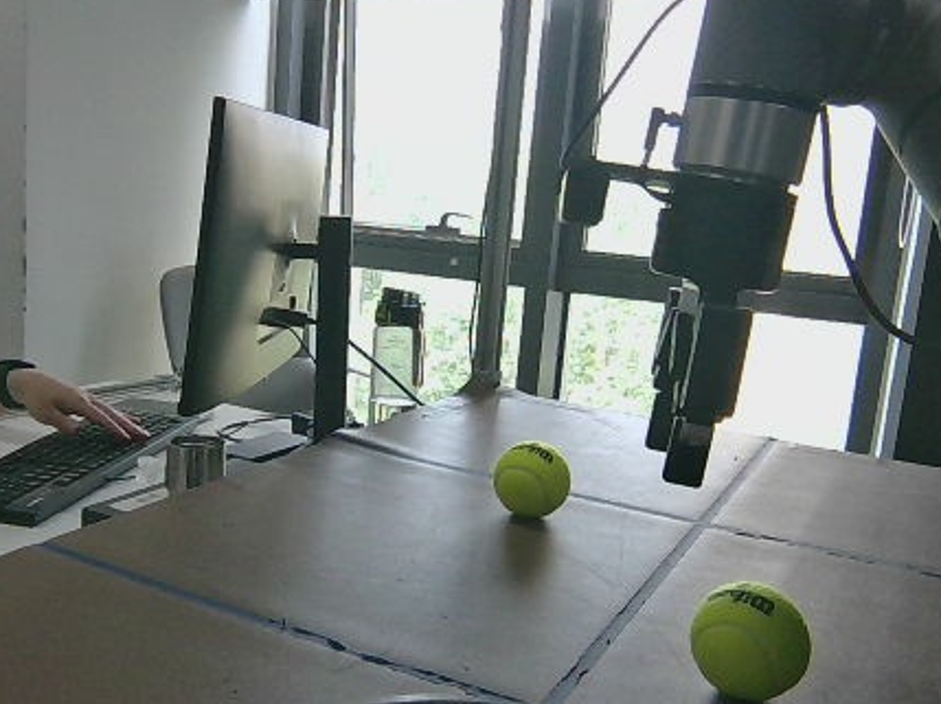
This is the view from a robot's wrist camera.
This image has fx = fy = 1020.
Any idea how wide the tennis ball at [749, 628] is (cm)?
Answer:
about 6.4 cm
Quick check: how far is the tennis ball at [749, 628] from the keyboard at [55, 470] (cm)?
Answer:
about 86.4 cm
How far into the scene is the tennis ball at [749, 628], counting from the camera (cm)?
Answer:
about 57.1 cm
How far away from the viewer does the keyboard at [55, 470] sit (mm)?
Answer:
about 1196 mm
